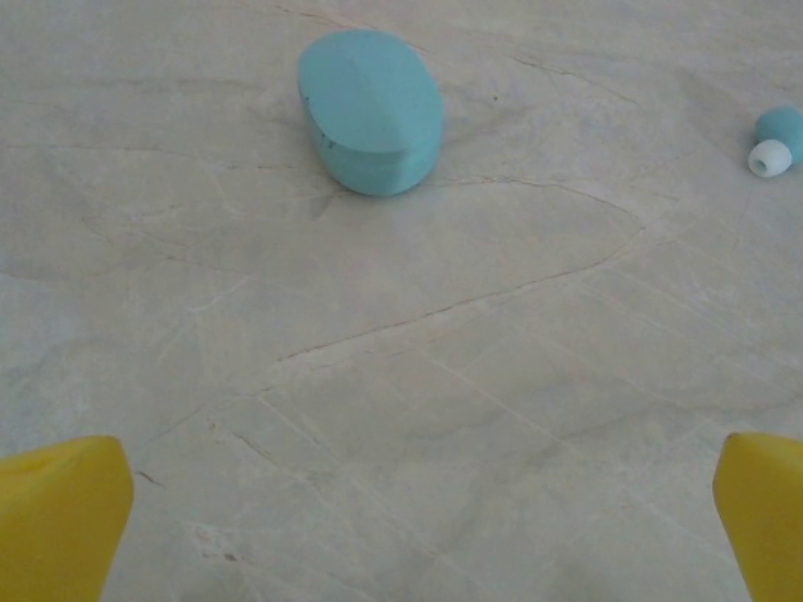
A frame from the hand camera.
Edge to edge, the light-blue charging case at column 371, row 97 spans 1.6 inches.
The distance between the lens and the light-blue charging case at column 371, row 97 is 7.0 inches.
